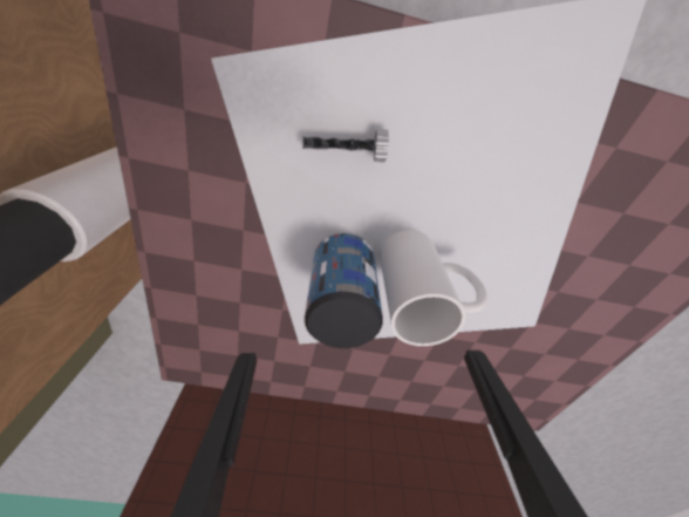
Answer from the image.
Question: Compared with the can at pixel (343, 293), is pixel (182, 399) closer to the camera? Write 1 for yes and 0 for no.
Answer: 0

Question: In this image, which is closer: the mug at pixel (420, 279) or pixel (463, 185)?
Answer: the mug at pixel (420, 279)

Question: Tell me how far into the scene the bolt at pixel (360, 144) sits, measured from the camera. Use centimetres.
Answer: 27.1 centimetres

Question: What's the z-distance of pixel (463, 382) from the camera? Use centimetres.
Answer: 51.3 centimetres

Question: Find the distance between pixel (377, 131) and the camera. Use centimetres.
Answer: 26.2 centimetres

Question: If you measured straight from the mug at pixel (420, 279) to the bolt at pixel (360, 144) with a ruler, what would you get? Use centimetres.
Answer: 13.5 centimetres

